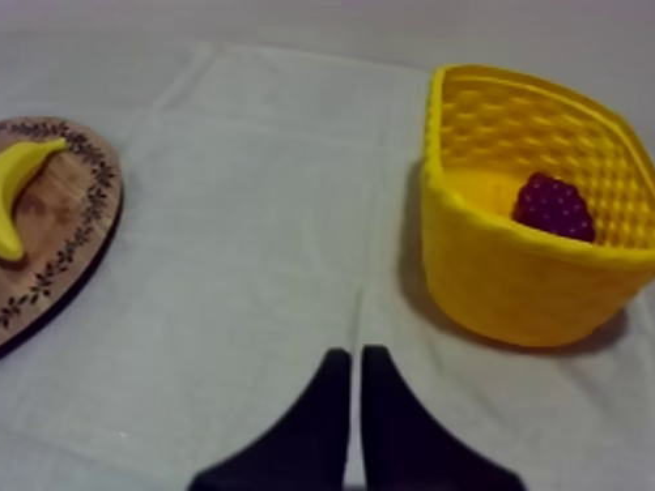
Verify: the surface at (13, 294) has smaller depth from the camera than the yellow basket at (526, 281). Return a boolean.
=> false
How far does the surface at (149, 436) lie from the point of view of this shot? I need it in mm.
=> 266mm
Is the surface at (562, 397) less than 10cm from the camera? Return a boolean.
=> false
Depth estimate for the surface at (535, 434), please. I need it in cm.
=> 27.5cm
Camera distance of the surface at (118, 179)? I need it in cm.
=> 40.1cm
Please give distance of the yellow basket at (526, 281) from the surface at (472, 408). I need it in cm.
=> 8.5cm
